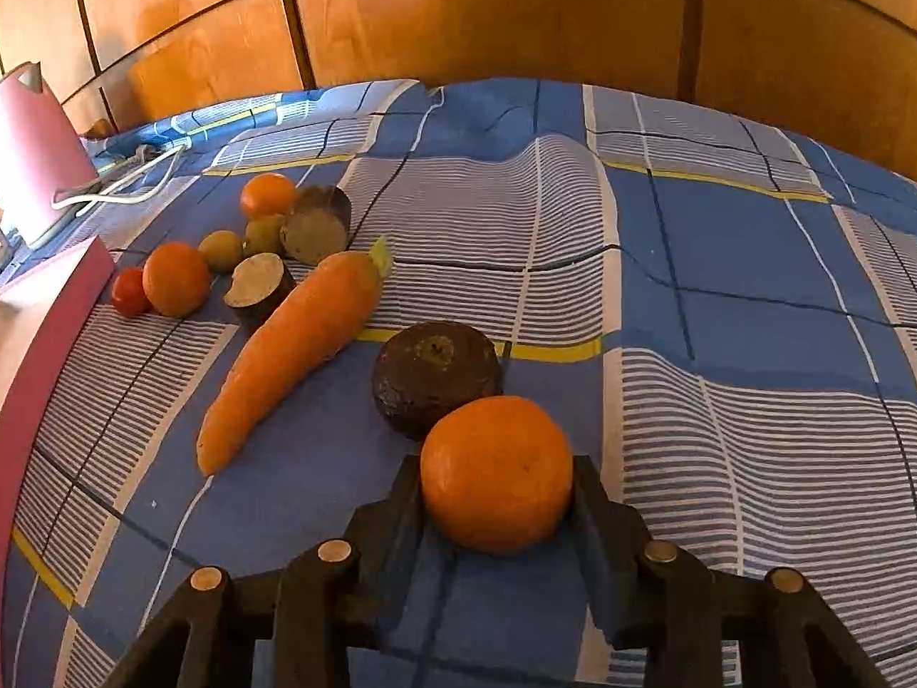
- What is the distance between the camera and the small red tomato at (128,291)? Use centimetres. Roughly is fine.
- Roughly 18 cm from the viewpoint.
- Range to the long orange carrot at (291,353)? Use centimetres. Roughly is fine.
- 15 cm or so.
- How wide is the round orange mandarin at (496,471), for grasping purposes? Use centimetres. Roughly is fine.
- Approximately 4 cm.
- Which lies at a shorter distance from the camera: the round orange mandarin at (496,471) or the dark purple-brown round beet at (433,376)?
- The round orange mandarin is nearer.
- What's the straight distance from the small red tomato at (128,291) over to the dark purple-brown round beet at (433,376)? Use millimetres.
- 200 mm or so.
